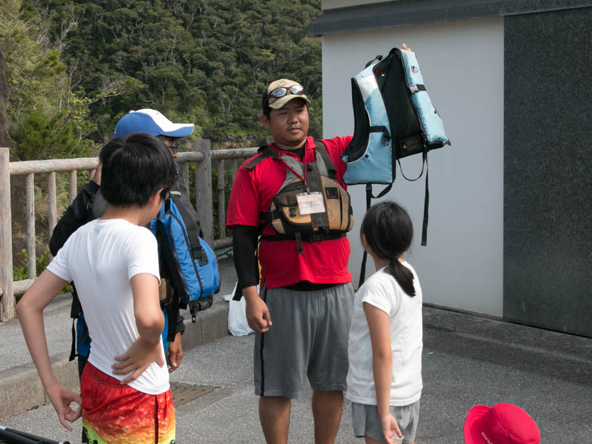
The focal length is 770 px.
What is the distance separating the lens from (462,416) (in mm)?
4515

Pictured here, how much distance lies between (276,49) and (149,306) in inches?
1634

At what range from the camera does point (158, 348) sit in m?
2.31

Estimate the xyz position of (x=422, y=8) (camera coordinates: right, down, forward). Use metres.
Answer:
(1.13, -1.90, 6.89)

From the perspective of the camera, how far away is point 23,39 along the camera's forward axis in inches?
730

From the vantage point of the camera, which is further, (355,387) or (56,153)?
(56,153)

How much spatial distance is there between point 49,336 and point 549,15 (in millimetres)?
4533

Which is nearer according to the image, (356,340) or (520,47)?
(356,340)

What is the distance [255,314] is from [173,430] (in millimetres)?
954

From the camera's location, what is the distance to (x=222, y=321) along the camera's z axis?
246 inches

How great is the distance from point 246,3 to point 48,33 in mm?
15367

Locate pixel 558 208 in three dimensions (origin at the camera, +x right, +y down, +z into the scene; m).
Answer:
(2.08, -0.11, 6.14)

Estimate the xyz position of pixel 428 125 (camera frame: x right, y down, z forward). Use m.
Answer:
(0.60, -0.44, 3.53)

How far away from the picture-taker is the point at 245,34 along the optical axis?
1645 inches

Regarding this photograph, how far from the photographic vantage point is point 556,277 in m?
6.17

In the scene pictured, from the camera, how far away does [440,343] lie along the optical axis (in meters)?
5.98

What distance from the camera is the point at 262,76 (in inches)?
1646

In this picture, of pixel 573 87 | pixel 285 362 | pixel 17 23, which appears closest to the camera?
pixel 285 362

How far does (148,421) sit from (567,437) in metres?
2.74

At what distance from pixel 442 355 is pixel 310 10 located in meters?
40.8

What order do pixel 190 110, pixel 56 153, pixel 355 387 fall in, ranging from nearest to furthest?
pixel 355 387
pixel 56 153
pixel 190 110

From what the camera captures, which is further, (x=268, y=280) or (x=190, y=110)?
(x=190, y=110)

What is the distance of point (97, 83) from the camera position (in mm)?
35258
